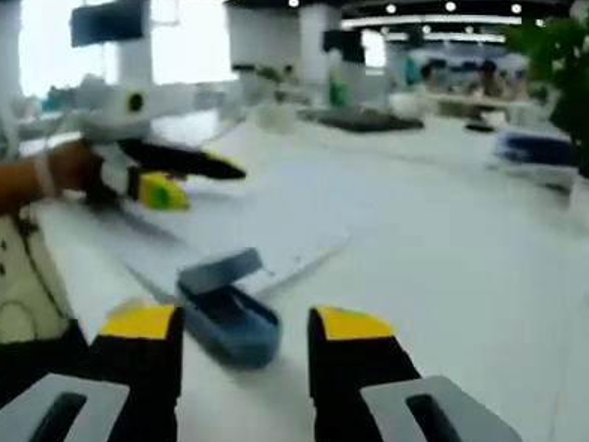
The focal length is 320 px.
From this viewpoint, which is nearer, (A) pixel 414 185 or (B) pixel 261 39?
(A) pixel 414 185

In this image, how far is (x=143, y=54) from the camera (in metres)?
3.79

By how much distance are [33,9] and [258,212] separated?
4.70m

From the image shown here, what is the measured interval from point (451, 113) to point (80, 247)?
3.24m

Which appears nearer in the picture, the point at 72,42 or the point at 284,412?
the point at 284,412

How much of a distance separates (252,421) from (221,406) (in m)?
0.02

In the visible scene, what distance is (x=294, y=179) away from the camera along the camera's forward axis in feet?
1.34

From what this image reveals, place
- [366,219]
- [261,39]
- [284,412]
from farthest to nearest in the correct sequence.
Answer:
[261,39] → [366,219] → [284,412]

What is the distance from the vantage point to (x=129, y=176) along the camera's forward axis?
251 millimetres

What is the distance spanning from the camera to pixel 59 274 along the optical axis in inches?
7.37

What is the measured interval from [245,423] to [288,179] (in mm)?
326

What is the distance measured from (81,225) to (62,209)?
0.222ft

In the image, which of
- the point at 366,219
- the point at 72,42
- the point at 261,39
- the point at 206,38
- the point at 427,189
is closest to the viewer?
the point at 366,219

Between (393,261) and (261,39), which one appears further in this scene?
(261,39)

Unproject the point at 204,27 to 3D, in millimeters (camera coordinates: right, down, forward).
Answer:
(-1409, -3172, 4393)

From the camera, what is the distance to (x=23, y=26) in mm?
2356

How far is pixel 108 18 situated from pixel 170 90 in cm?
246.4

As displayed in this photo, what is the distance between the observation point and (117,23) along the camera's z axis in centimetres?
168.8

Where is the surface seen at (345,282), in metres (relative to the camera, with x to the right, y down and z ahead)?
(0.034, 0.041, 0.207)

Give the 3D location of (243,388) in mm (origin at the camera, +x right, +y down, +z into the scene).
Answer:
(-19, 77, 129)

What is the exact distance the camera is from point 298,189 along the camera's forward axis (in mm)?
371

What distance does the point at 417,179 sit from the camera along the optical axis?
40.4cm

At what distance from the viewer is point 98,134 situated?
0.27 meters
